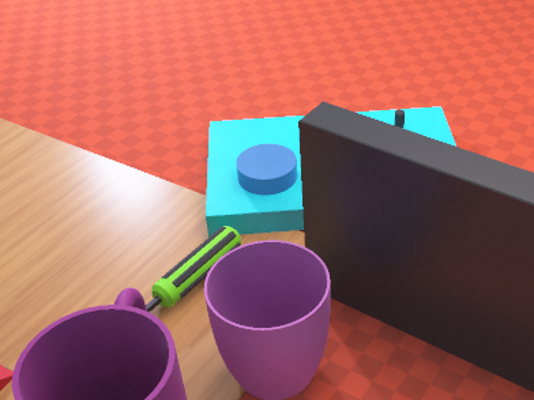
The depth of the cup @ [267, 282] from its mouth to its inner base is 74 mm.
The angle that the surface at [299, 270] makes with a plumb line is 2 deg.
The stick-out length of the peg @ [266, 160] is 15 mm.
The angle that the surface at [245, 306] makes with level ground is 81 deg.
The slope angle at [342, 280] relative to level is 90 deg.
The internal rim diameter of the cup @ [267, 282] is 66 mm.
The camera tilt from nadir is 51 deg.
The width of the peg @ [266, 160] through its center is 46 mm.
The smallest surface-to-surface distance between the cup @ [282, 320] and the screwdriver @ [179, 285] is 54 mm.
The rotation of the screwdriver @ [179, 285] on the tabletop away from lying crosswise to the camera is 52 deg.
